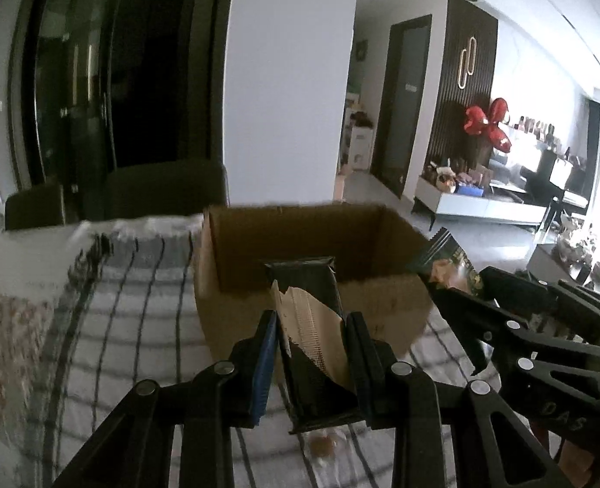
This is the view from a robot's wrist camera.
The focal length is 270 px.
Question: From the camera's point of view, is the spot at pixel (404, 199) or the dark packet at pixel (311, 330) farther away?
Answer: the spot at pixel (404, 199)

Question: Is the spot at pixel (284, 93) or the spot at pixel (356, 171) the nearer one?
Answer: the spot at pixel (284, 93)

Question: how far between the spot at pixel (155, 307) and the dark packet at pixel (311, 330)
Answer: 1.1 ft

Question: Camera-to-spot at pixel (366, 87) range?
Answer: 11.1 ft

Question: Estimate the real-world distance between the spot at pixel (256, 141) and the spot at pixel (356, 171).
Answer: 8.1 ft

